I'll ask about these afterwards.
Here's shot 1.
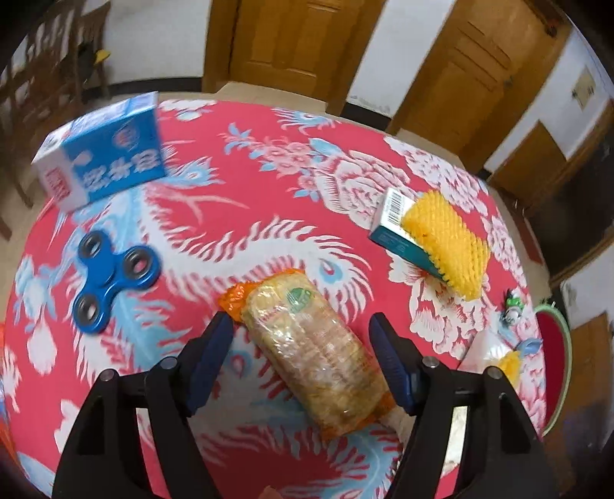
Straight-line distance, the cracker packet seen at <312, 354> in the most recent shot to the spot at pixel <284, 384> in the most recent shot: 2.8 centimeters.
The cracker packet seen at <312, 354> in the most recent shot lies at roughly 10.5 centimeters from the camera.
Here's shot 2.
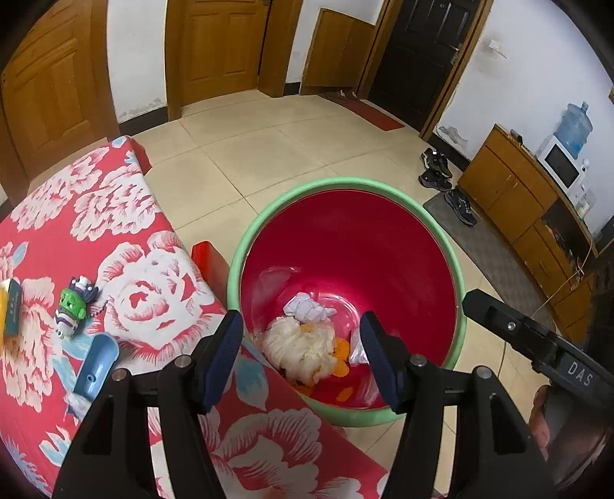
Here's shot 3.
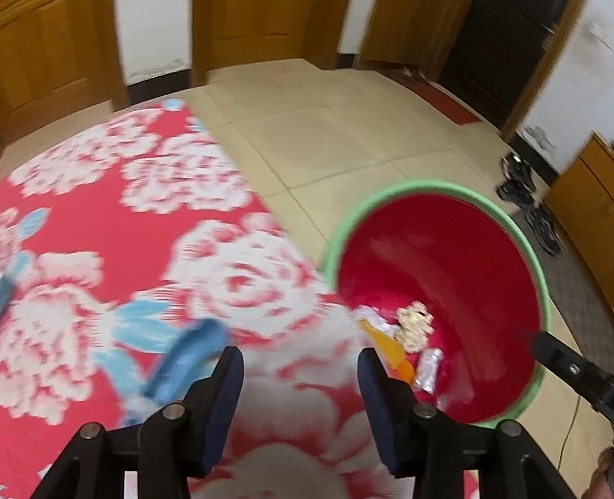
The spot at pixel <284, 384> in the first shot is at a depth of 11.3 centimeters.
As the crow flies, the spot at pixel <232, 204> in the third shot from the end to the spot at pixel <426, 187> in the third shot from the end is 21.5 centimeters.
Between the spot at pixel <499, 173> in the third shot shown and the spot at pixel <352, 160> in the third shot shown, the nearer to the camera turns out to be the spot at pixel <352, 160> in the third shot shown.
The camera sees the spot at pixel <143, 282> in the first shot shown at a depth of 11.4 centimeters.
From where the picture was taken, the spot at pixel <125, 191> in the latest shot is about 20.2 centimeters away.
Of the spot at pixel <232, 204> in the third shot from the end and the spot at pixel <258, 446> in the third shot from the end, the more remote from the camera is the spot at pixel <232, 204> in the third shot from the end.
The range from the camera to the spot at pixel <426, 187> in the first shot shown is 24.1 centimeters.
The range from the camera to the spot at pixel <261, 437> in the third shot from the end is 9.5 centimeters.
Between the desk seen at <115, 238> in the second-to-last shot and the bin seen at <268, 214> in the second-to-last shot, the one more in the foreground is the desk.
